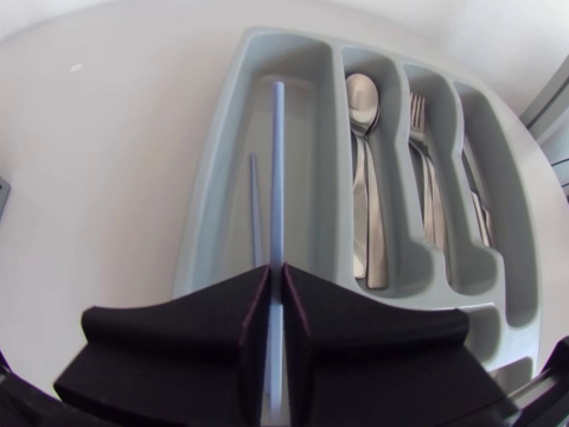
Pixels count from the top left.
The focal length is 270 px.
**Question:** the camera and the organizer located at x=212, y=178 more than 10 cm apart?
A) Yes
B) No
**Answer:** A

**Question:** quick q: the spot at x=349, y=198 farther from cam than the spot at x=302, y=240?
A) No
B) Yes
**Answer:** A

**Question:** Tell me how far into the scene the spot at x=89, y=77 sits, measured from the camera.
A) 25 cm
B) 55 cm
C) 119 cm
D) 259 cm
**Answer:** A

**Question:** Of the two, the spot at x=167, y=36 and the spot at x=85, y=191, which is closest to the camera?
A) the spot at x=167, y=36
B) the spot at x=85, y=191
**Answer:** B

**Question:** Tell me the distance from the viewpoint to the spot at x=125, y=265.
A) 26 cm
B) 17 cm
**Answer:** B

